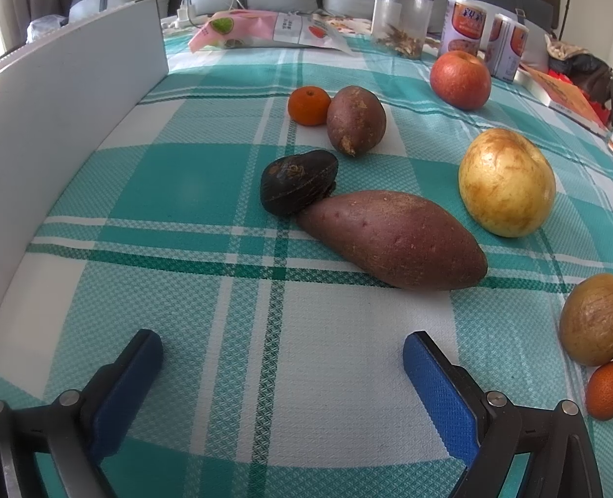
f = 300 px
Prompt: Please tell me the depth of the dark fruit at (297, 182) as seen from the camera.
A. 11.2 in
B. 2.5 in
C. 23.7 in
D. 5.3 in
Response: D.

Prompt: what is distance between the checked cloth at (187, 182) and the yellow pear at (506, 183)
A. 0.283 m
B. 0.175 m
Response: B.

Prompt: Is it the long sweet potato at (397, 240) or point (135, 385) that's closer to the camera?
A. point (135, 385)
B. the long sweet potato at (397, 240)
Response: A.

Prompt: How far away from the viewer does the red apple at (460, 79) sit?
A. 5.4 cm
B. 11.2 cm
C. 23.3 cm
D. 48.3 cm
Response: C.

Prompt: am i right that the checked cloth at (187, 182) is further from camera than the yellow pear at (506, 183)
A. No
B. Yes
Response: B.

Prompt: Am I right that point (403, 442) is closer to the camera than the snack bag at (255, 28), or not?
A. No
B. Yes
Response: B.

